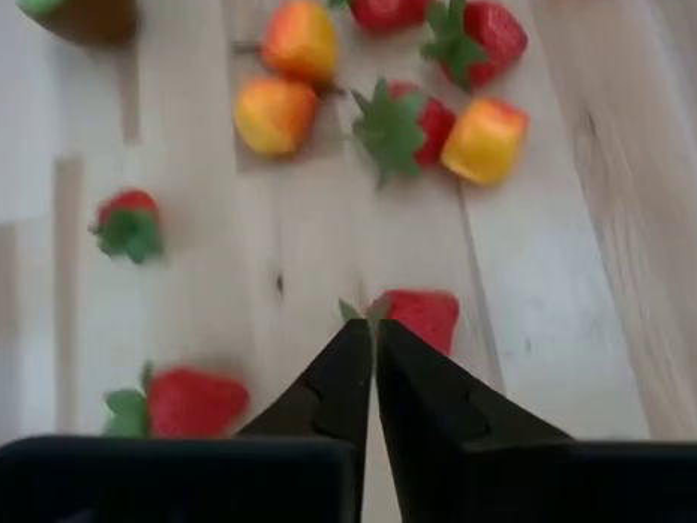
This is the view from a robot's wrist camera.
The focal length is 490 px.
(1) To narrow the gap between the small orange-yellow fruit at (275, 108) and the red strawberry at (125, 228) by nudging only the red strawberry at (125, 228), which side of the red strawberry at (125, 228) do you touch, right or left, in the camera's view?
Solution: left
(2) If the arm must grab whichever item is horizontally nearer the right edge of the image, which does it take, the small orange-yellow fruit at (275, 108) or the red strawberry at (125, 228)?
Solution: the small orange-yellow fruit
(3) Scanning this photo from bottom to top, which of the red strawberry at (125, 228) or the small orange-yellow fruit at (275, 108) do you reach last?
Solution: the small orange-yellow fruit
